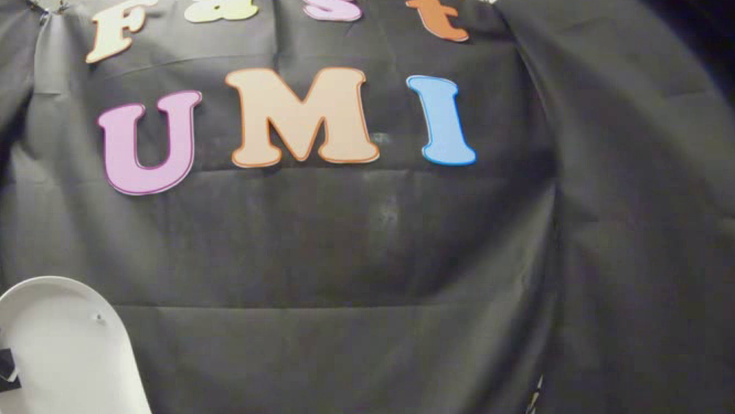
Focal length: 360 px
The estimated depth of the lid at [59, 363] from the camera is 0.371 m.
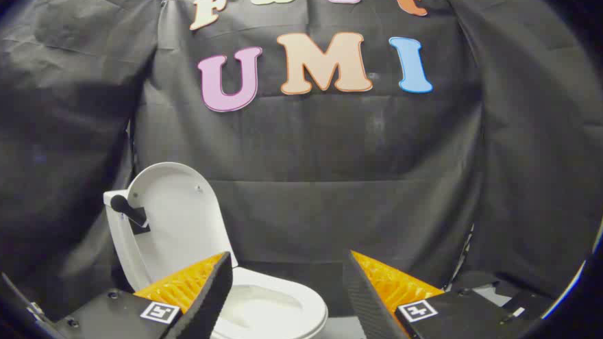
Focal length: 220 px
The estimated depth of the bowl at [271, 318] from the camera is 0.479 m.
